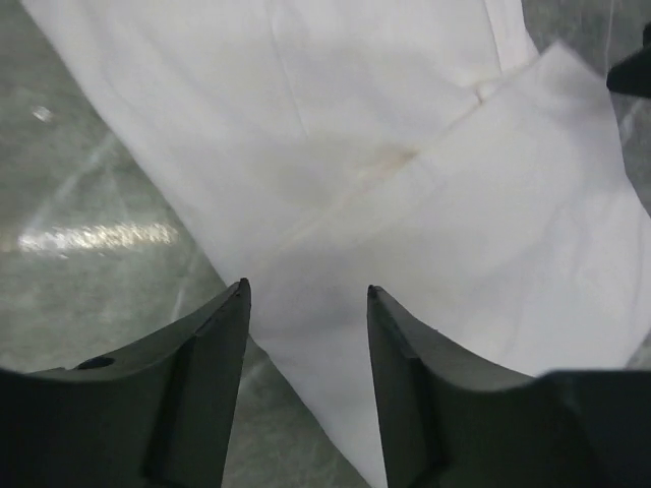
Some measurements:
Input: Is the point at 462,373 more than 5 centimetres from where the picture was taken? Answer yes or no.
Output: Yes.
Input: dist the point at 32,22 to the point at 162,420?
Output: 22.2 centimetres.
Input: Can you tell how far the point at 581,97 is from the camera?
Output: 30.7 centimetres.
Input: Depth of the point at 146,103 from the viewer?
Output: 21.0 centimetres.
